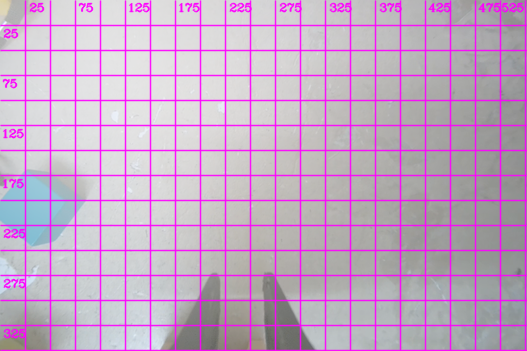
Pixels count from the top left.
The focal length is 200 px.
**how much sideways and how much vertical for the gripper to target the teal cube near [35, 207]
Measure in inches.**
Adjust 4.4 inches to the left and 0.8 inches up.

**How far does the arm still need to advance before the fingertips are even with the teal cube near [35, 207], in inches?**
Looks like 1.2 inches.

